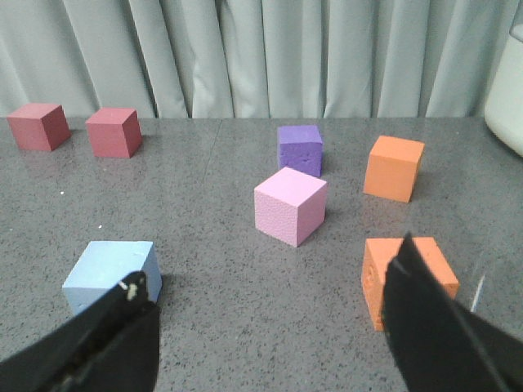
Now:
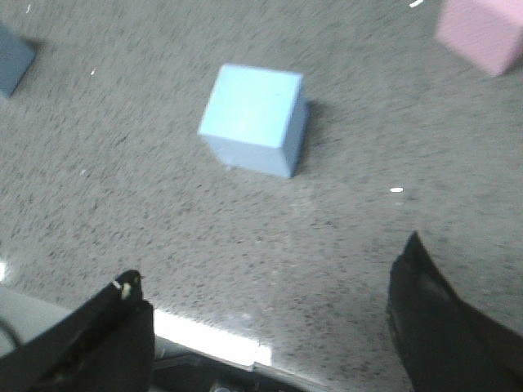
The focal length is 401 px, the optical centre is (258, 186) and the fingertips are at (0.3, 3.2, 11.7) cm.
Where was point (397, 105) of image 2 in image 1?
[232, 270]
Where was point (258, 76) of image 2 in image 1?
[120, 245]
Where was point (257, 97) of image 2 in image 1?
[117, 258]
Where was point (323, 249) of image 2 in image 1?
[173, 387]
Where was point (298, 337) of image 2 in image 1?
out of view
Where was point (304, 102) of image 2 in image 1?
[159, 273]
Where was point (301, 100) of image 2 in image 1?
[153, 260]
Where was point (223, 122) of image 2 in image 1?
[84, 277]
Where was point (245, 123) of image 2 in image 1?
[103, 275]
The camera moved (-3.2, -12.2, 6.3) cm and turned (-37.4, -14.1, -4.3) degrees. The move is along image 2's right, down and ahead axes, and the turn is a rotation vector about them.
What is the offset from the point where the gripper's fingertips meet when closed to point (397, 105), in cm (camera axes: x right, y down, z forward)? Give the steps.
Match in image 1: (232, 270)
Lens distortion: small
With the camera's turn undone = (232, 270) rotated by (37.4, 14.1, 4.3) degrees = (341, -6)
Shift in y = -6 - 105 = -111 px
Pixels from centre = -6 - 186 = -192 px
Depth = (focal length · move down - pixels from centre · move ahead) / shift = (401 · (-12.2) - (-192) · 6.3) / (-111) = (-4892.2 - (-1209.6)) / (-111) = -3682.6 / (-111) = 33.2 cm
Right of the camera ≈ 11.4 cm
Down from the camera ≈ -6.6 cm
From the fingertips = (right, down, depth) - fingertips = (11.4, -6.6, 33.2) - (0.3, 3.2, 11.7) = (11.1, -9.8, 21.5) cm
Would the fingertips close on that exact spot? no
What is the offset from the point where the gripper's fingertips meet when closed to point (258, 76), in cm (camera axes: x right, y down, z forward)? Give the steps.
Match in image 1: (120, 245)
Lens distortion: small
With the camera's turn undone = (120, 245) rotated by (37.4, 14.1, 4.3) degrees = (222, -41)
Shift in y = -41 - 76 = -117 px
Pixels from centre = -41 - 186 = -227 px
Depth = (focal length · move down - pixels from centre · move ahead) / shift = (401 · (-12.2) - (-227) · 6.3) / (-117) = (-4892.2 - (-1430.1)) / (-117) = -3462.1 / (-117) = 29.6 cm
Right of the camera = (x - centre x) · depth / focal length = (258 - 258) · 29.6 / 401 = 0.0 cm
Down from the camera = (y - centre y) · depth / focal length = (76 - 186) · 29.6 / 401 = -8.1 cm
From the fingertips = (right, down, depth) - fingertips = (0.0, -8.1, 29.6) - (0.3, 3.2, 11.7) = (-0.3, -11.3, 17.9) cm
Would the fingertips close on that exact spot? no
